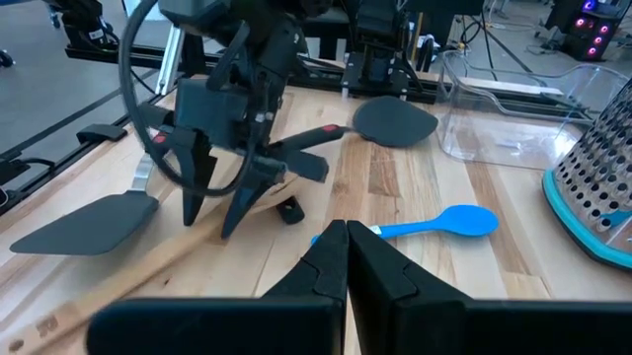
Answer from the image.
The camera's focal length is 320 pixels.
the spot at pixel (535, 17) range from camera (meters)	5.163
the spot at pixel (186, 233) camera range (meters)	0.297
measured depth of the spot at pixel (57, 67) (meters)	2.816
